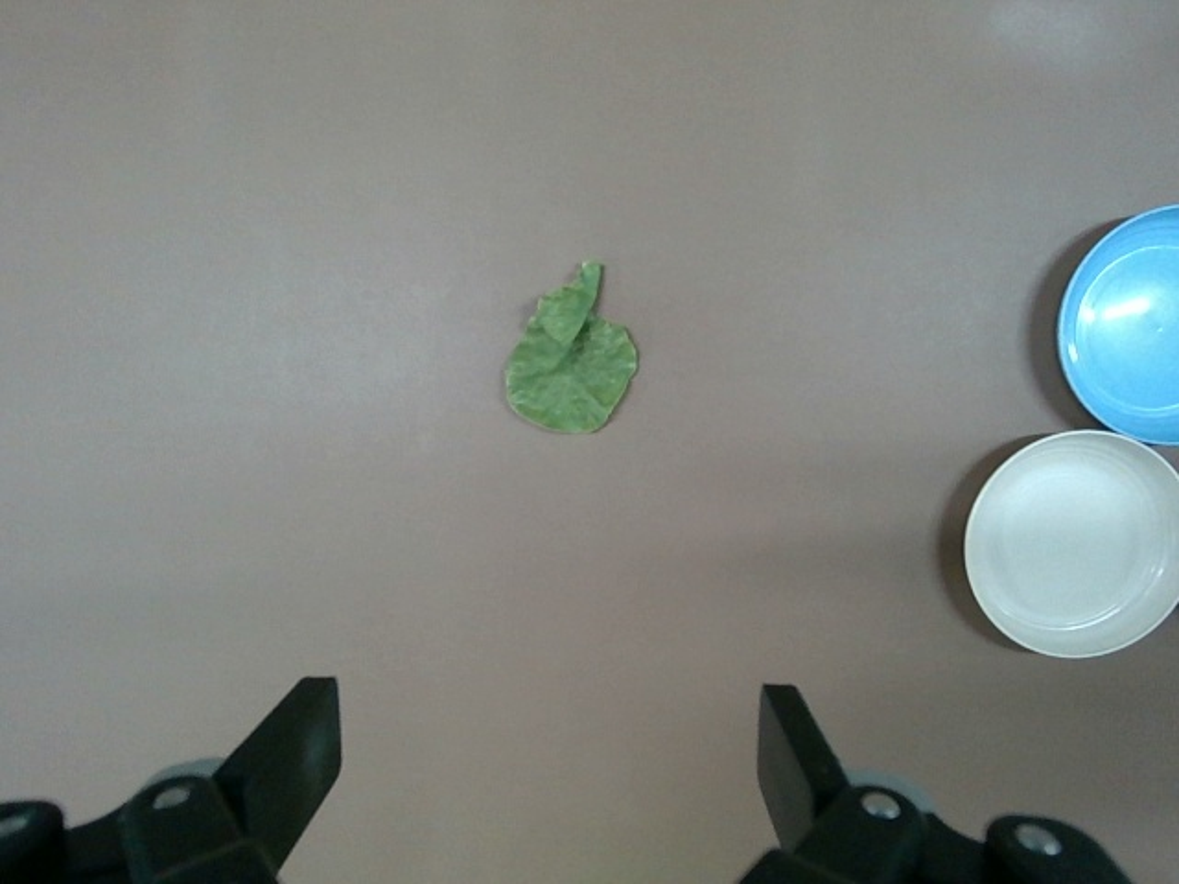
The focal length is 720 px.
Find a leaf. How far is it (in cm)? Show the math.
Position in the image: (575, 360)
Endpoints: (529, 323), (630, 377)
Size in pixels = sqrt((630 - 529)^2 + (377 - 323)^2) = 115 px
Actual size: about 9.8 cm
Distance = focal length * actual size / size in pixels = 720 * 9.8 / 115 = 61.4 cm
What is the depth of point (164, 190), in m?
0.610
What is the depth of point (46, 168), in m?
0.610
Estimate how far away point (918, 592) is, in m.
0.634
